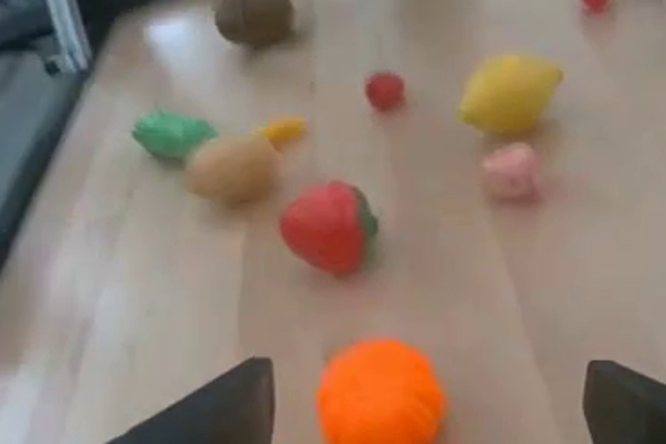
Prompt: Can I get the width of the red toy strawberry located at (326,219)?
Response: Roughly 4.3 cm.

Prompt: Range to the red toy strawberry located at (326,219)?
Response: Maybe 28.7 cm.

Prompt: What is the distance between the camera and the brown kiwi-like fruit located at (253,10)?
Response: About 48.2 cm.

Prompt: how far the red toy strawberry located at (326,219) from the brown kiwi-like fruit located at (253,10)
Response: I'd say 28.7 cm.

